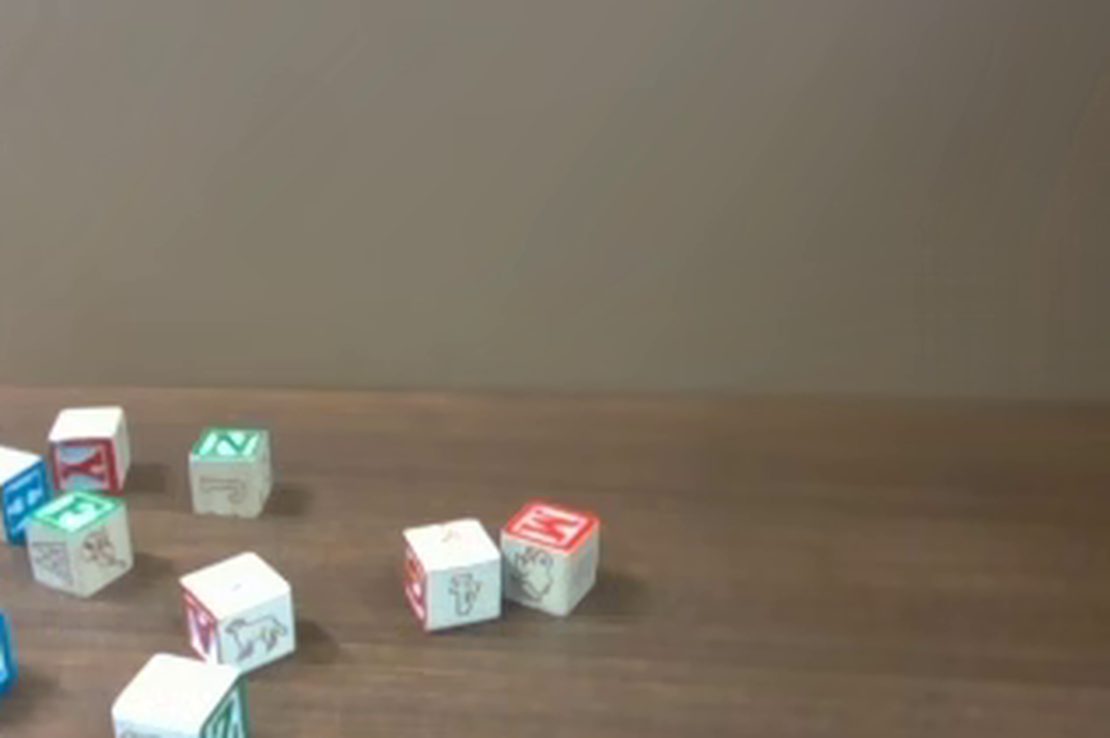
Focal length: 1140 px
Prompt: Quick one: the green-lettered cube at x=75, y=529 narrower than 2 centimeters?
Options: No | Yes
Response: No

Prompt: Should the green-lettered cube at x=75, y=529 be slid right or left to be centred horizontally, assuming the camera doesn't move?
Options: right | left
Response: right

